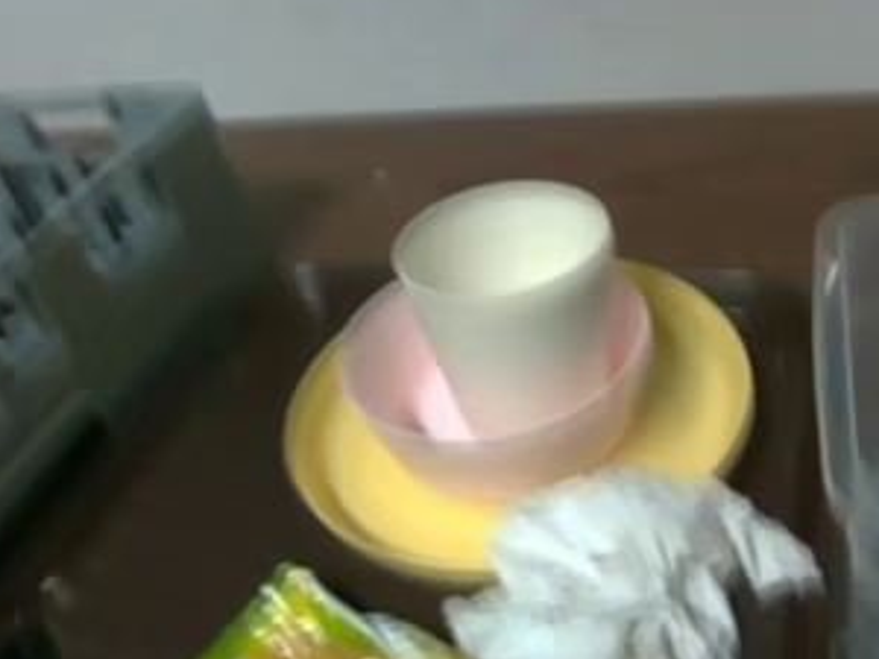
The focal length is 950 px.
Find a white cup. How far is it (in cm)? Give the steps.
Location: (508, 250)
Endpoints: (477, 188), (577, 406)
Size in the image = √((577 - 477)² + (406 - 188)²) = 240 px
Physical size ≈ 9.0 cm
Depth = focal length · physical size / size in the image = 950 · 9.0 / 240 = 35.6 cm
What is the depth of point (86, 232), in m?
0.416
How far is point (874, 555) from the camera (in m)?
0.217
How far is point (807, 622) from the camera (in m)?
0.291
